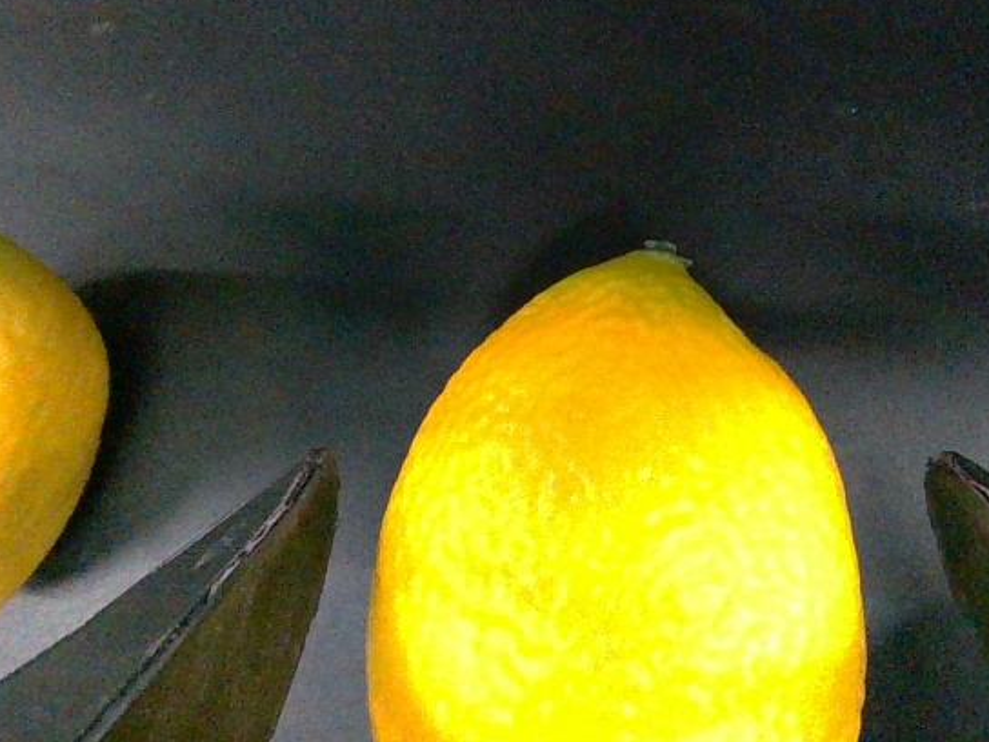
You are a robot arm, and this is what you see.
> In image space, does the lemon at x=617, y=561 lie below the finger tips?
yes
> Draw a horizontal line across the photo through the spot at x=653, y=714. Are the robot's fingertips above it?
yes
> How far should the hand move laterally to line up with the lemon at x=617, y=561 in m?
left by 0.003
